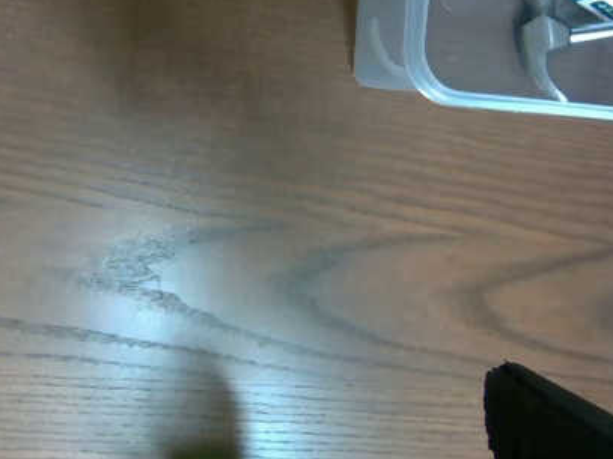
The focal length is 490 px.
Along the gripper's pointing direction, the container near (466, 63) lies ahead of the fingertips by 20.5 centimeters.
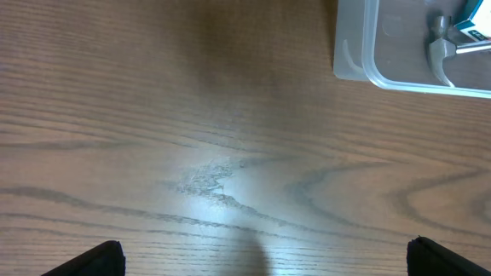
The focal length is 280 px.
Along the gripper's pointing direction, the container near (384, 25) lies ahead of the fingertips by 21.2 centimeters.
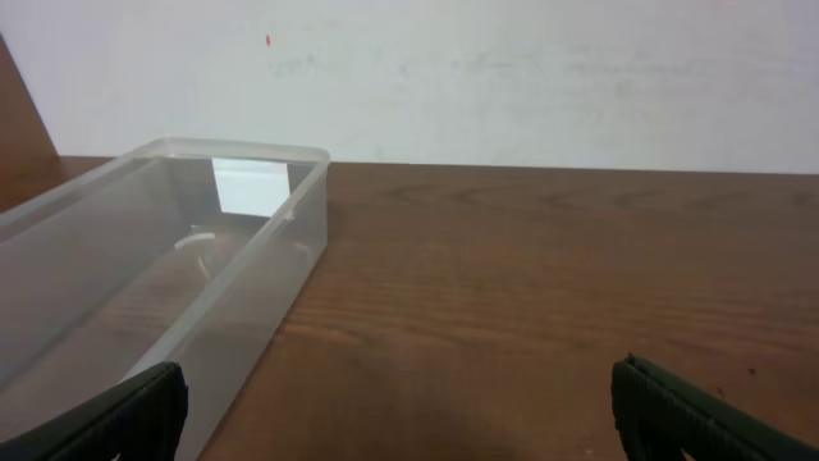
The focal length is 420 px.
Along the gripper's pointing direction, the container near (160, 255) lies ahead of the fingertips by 28.3 centimeters.
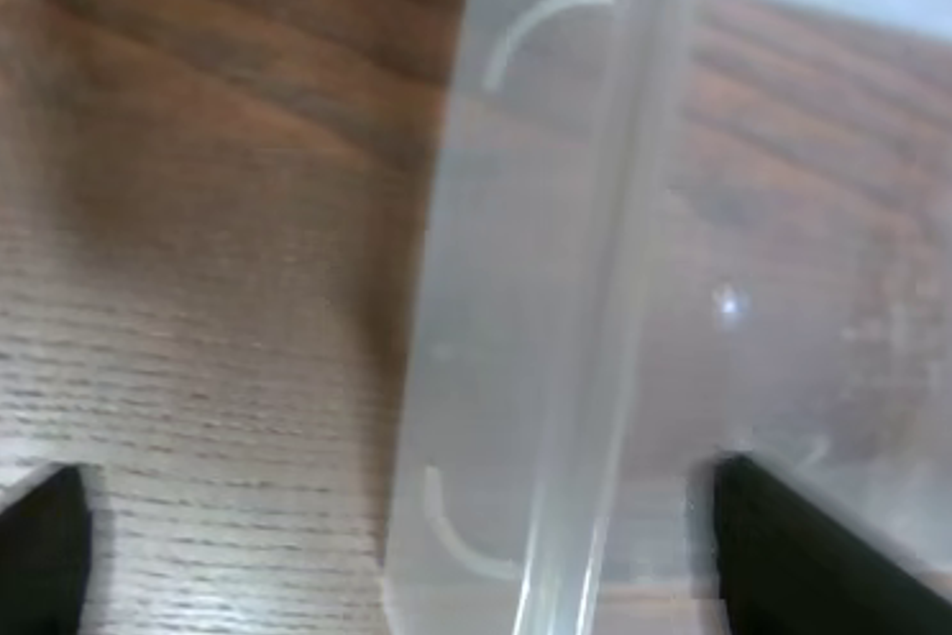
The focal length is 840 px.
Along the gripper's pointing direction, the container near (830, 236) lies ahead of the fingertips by 13.4 centimeters.
